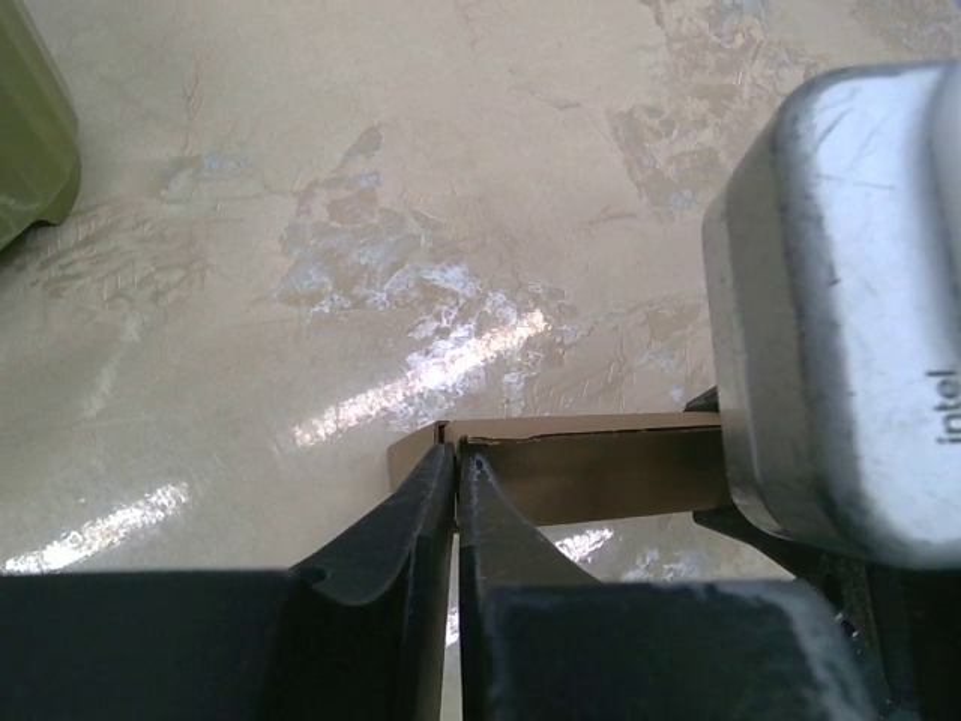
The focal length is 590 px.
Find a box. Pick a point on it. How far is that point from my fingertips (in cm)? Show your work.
Where the fingertips would meet: at (457, 462), depth ≈ 14.8 cm
Box: at (572, 469), depth ≈ 16.6 cm
Ahead = object depth - fingertip depth = 16.6 - 14.8 = 1.8 cm
Right of the fingertips ≈ 3.2 cm
Down from the fingertips ≈ 0.5 cm
Distance = √(ahead² + right² + down²) = √(1.8² + 3.2² + 0.5²) = 3.7 cm
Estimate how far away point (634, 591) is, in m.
0.033
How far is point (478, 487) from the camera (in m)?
0.113
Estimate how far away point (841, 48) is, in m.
0.449
